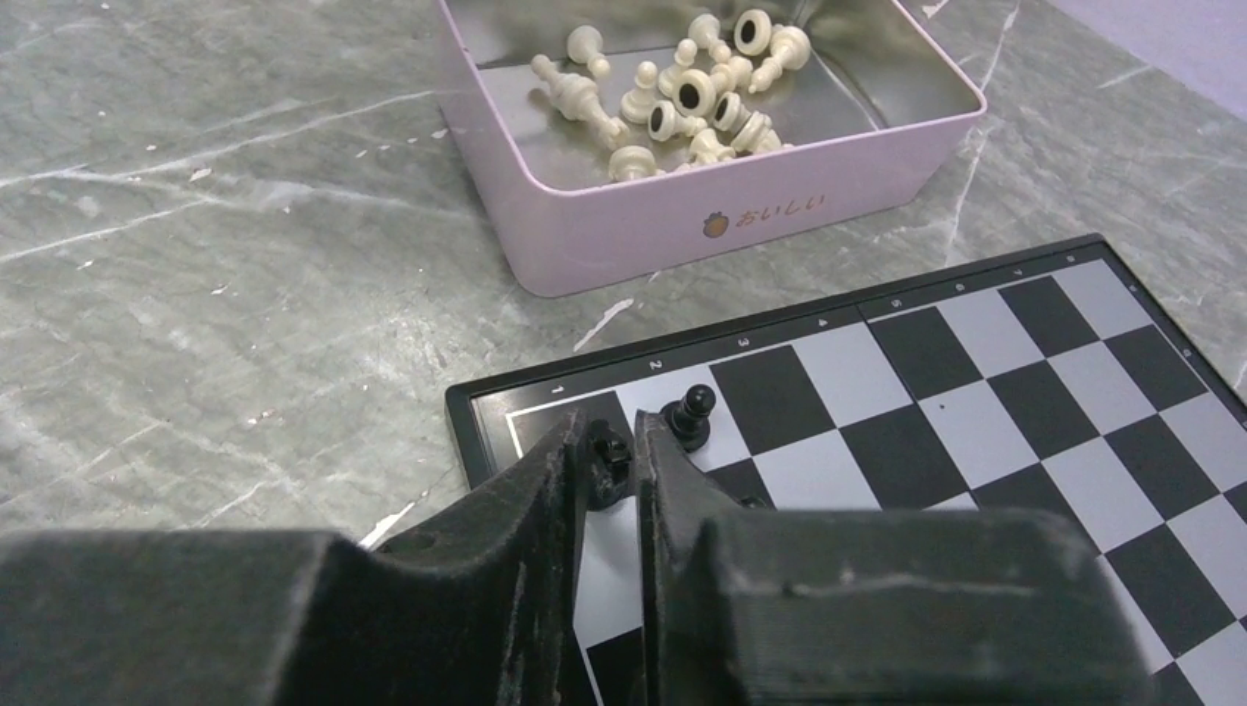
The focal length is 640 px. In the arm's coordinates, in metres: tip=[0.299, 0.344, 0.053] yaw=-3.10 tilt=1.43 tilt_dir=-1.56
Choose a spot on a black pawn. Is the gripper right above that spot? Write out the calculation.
Black pawn: pixel (685, 412)
Where the gripper would land: (593, 471)
Offset right in the image ≈ 0.024 m
Offset up in the image ≈ 0.015 m
Image right, in the arm's axes = (cos(yaw), sin(yaw)) = (cos(-3.10), sin(-3.10)) = (-0.999, -0.042)
Image up, in the arm's axes = (-sin(yaw), cos(yaw)) = (0.042, -0.999)
Move = offset right · image right + offset up · image up = 0.024 · (-0.999, -0.042) + 0.015 · (0.042, -0.999) = (-0.023, -0.016) m
Goal = tip + move = (0.299, 0.344) + (-0.023, -0.016) = (0.276, 0.328) m
Distance to move = √((-0.023)² + (-0.016)²) = 0.028 m
Lined up (within 0.02 m)? 0.028 ≥ 0.02, so no
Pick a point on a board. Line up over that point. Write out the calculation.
Board: pixel (993, 383)
Where the gripper would land: (593, 471)
Offset right in the image ≈ 0.140 m
Offset up in the image ≈ 0.044 m
Image right, in the arm's axes = (cos(yaw), sin(yaw)) = (cos(-3.10), sin(-3.10)) = (-0.999, -0.042)
Image up, in the arm's axes = (-sin(yaw), cos(yaw)) = (0.042, -0.999)
Move = offset right · image right + offset up · image up = 0.140 · (-0.999, -0.042) + 0.044 · (0.042, -0.999) = (-0.138, -0.050) m
Goal = tip + move = (0.299, 0.344) + (-0.138, -0.050) = (0.161, 0.294) m
Distance to move = √((-0.138)² + (-0.050)²) = 0.147 m
Lined up before moving (within 0.02 m)? 0.147 ≥ 0.02, so no
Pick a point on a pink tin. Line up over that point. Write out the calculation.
Pink tin: pixel (877, 111)
Where the gripper would land: (593, 471)
Offset right in the image ≈ 0.128 m
Offset up in the image ≈ 0.190 m
Image right, in the arm's axes = (cos(yaw), sin(yaw)) = (cos(-3.10), sin(-3.10)) = (-0.999, -0.042)
Image up, in the arm's axes = (-sin(yaw), cos(yaw)) = (0.042, -0.999)
Move = offset right · image right + offset up · image up = 0.128 · (-0.999, -0.042) + 0.190 · (0.042, -0.999) = (-0.120, -0.195) m
Goal = tip + move = (0.299, 0.344) + (-0.120, -0.195) = (0.179, 0.149) m
Distance to move = √((-0.120)² + (-0.195)²) = 0.229 m
Lined up before moving (within 0.02 m)? 0.229 ≥ 0.02, so no
